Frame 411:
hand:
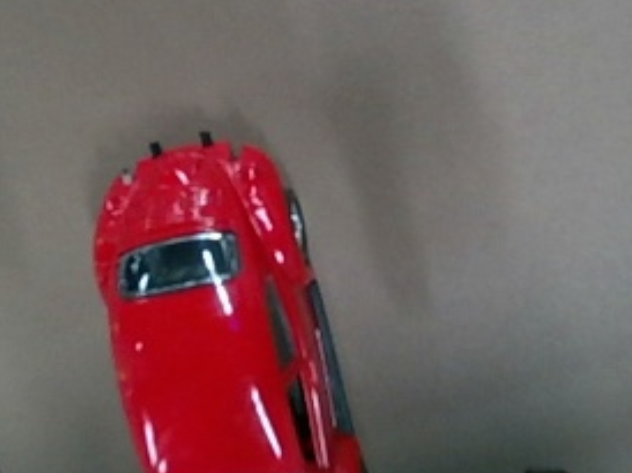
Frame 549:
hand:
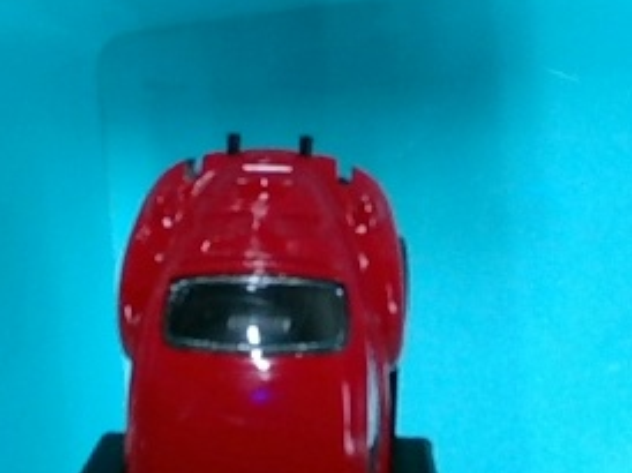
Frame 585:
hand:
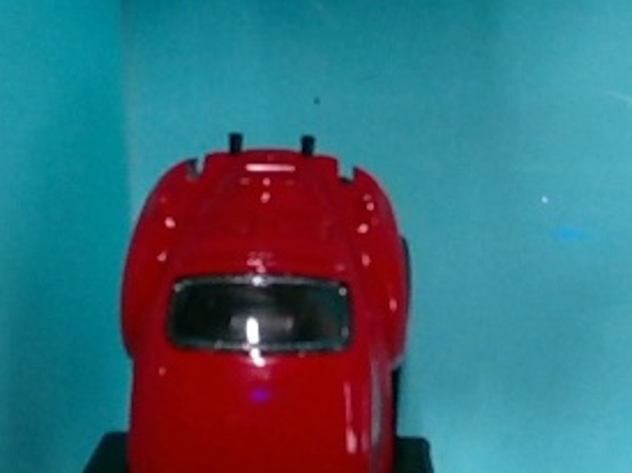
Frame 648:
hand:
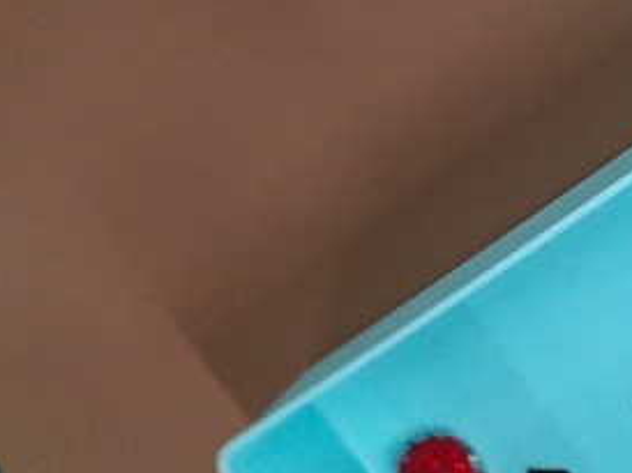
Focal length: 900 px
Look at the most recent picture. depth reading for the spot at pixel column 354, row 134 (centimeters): 47.9
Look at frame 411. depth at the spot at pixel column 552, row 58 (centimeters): 17.7
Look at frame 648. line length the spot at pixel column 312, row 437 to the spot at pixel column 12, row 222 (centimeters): 22.4
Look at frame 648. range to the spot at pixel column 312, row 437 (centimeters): 49.5
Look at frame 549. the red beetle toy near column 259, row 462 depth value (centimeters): 13.1
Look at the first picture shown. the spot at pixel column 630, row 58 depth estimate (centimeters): 17.5
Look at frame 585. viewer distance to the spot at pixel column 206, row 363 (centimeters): 14.0
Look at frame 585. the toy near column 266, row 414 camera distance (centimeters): 13.8
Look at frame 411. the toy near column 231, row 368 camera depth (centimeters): 17.8
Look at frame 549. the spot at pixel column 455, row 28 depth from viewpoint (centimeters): 22.1
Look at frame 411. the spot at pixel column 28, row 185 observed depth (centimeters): 19.1
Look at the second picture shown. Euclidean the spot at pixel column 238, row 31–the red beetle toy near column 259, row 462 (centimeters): 13.8
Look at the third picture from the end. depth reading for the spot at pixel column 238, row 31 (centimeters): 23.7
